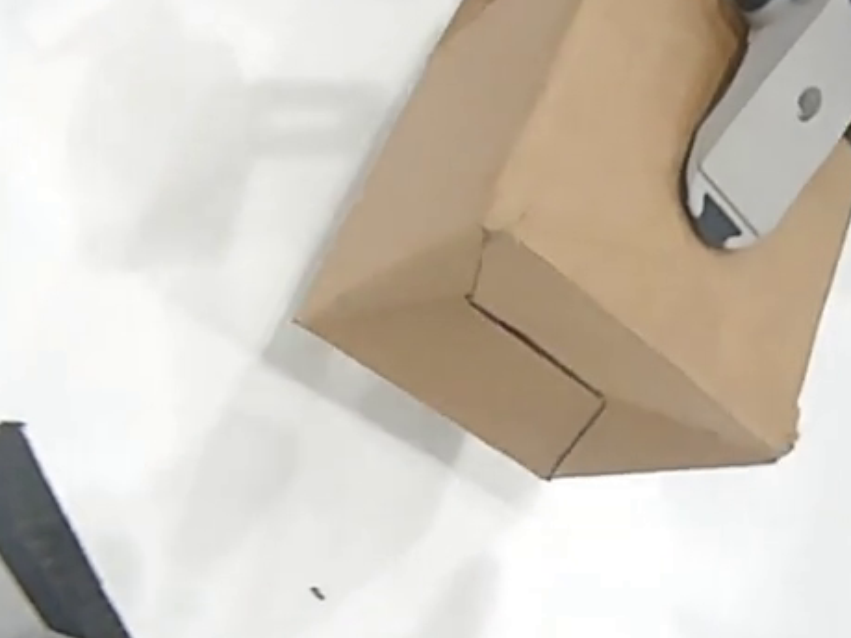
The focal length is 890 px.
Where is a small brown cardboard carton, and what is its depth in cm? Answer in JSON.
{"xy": [514, 266], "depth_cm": 14.7}
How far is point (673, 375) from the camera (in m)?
0.163
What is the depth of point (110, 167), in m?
0.217
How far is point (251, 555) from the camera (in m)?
0.220
